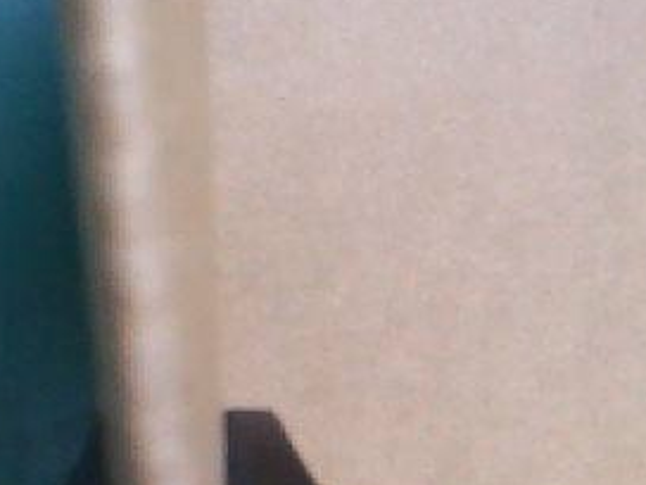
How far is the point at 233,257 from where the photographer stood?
19.9 centimetres

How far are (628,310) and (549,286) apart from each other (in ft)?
0.050

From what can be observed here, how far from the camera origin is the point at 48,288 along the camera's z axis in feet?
0.624

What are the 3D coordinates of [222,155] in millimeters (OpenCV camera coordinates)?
(-17, -15, 196)

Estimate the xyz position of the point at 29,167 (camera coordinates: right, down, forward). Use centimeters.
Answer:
(-4.7, -1.2, 18.6)

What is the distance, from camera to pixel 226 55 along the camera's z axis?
192 millimetres

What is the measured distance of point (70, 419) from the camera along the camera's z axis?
19.6cm

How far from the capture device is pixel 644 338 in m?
0.220

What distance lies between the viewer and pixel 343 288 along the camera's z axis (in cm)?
20.5

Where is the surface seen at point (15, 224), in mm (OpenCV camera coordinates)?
(-50, -3, 187)

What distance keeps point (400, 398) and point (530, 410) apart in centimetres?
2.5

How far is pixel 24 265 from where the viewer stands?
189 millimetres

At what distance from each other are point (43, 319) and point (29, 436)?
20 mm

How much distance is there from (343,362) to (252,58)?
0.055 m

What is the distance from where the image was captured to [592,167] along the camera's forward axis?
0.691ft

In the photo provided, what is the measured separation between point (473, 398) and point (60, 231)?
0.261 feet

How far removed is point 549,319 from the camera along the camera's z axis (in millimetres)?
216

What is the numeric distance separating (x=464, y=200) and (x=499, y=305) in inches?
0.80
